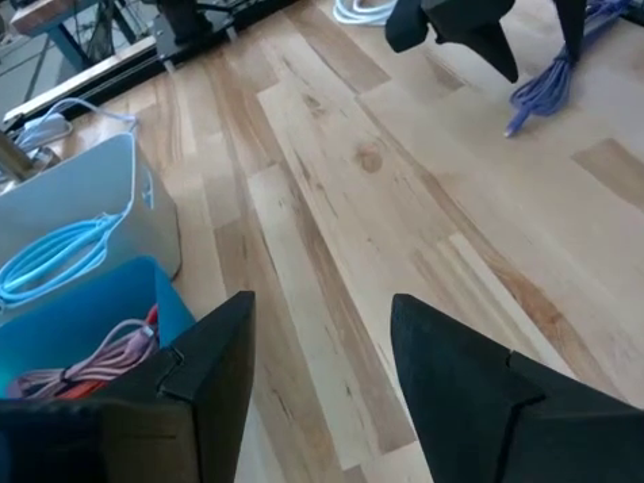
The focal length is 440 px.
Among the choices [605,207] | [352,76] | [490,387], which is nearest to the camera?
[490,387]

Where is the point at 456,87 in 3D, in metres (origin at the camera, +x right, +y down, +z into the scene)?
(0.127, -0.147, 0.430)

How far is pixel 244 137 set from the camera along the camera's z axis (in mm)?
496

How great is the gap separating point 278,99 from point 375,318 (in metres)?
0.326

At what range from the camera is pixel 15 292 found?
0.361m

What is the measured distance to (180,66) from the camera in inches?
27.08

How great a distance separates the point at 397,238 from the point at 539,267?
0.318ft

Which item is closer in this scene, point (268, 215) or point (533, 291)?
point (533, 291)

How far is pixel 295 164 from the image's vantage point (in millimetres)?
435

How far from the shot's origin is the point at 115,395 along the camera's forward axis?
5.8 cm

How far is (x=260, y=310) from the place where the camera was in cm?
33.6

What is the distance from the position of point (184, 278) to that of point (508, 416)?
35.3 centimetres

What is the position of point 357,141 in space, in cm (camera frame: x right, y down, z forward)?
(3.3, -9.6, 42.6)

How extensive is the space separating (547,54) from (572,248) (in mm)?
222

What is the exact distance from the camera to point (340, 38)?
569 mm

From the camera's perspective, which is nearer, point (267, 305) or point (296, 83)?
point (267, 305)

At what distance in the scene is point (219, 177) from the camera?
18.14 inches

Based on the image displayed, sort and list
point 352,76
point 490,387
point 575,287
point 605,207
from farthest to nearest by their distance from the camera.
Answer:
point 352,76 > point 605,207 > point 575,287 > point 490,387

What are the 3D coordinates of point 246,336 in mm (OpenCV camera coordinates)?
(-16, 19, 89)

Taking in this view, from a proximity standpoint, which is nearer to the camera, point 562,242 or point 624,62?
point 562,242

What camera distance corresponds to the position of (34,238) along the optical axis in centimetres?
44.9

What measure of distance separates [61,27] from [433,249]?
6.124 feet

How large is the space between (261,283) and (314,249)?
2.00 inches
